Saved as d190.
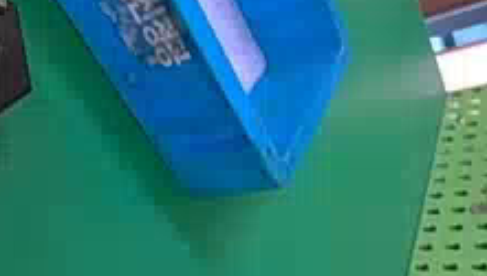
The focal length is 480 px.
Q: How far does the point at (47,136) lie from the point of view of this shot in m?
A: Roughly 0.335 m
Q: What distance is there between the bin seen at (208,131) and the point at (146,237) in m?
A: Roughly 0.103 m
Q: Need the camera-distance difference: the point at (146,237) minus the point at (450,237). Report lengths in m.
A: Roughly -0.507 m
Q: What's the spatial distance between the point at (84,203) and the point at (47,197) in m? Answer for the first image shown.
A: Roughly 0.031 m
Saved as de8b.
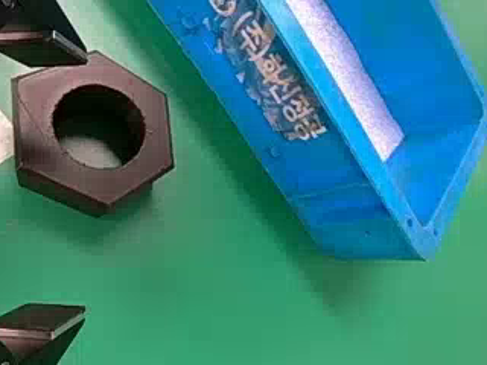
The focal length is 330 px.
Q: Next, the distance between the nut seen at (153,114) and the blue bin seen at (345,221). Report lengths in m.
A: Roughly 0.175 m
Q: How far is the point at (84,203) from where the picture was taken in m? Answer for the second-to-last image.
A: Roughly 0.348 m
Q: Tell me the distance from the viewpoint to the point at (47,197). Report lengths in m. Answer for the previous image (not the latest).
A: Roughly 0.325 m
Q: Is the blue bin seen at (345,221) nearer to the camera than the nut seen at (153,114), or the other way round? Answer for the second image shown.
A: The nut
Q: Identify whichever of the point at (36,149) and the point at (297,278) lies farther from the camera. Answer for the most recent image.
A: The point at (297,278)
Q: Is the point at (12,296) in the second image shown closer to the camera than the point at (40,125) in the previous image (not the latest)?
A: Yes
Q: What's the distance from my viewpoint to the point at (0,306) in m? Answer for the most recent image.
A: Roughly 0.189 m
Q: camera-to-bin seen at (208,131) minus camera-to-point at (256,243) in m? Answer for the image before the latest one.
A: Roughly -0.136 m
